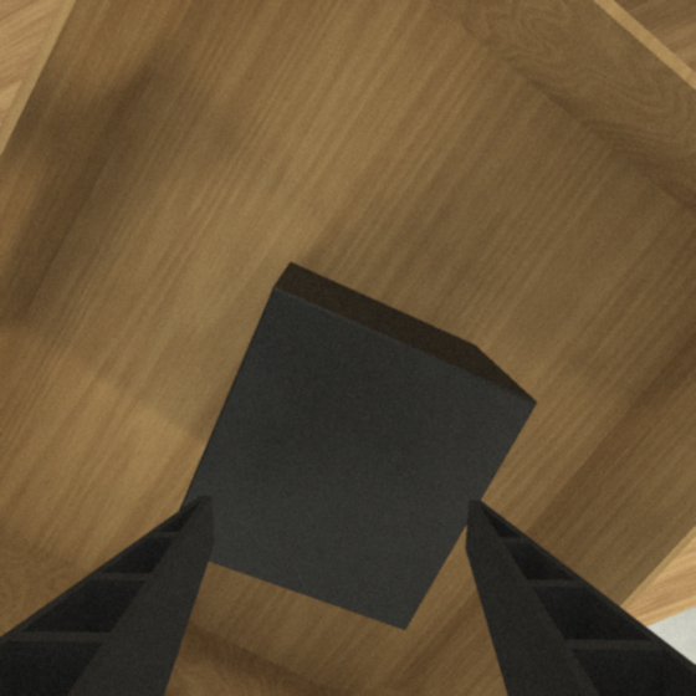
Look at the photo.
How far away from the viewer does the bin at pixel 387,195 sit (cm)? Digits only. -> 19.4
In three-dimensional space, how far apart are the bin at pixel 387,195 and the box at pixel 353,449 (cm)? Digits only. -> 9.8
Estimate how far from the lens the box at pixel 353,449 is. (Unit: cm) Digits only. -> 14.8
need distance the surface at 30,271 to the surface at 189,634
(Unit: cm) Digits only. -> 17.0
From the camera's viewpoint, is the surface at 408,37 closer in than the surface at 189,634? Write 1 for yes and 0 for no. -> 1
